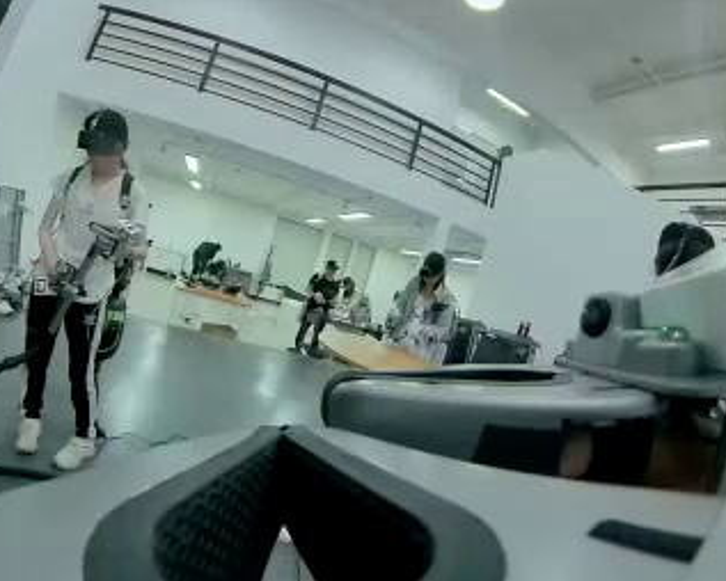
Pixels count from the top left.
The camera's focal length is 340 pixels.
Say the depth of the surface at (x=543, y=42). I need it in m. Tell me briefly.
From the viewpoint of this photo, the surface at (x=543, y=42) is 5.070 meters away.
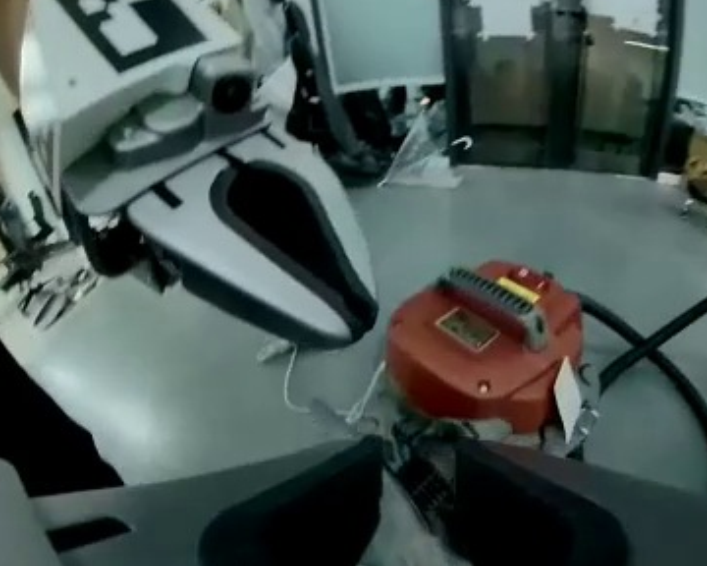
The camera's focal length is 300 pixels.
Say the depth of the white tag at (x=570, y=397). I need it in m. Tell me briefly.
From the viewpoint of this photo, the white tag at (x=570, y=397) is 0.251 meters away.
